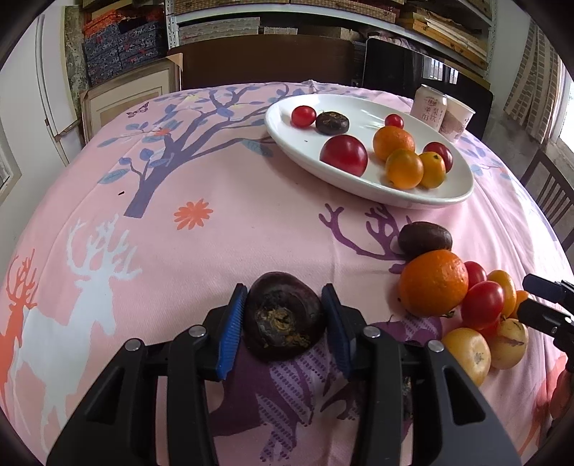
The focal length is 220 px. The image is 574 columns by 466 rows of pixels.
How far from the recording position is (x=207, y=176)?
192 millimetres

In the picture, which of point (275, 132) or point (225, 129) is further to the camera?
point (225, 129)

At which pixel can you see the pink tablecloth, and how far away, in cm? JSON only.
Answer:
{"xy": [251, 222], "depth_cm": 15.7}

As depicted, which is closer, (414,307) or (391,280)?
(414,307)

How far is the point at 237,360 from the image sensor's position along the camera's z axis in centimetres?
10.2

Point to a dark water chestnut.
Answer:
[283,319]

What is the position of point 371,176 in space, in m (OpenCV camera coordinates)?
(0.084, -0.057, 0.194)

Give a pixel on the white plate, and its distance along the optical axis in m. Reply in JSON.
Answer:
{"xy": [359, 186], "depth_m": 0.148}

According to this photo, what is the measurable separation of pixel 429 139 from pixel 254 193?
26.9 cm

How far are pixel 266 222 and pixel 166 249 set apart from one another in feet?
0.244

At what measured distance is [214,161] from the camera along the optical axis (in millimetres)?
208

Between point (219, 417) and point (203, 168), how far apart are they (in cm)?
20.4

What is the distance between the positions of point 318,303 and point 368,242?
0.069 meters

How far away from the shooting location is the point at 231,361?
0.078 metres

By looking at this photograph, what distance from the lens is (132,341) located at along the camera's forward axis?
0.214 ft

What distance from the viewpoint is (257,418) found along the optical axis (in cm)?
8.3

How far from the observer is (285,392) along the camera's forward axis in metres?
0.093

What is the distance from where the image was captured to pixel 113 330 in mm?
100

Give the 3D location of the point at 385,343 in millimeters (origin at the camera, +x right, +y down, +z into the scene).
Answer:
(37, 39, 68)

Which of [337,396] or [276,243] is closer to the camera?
[337,396]
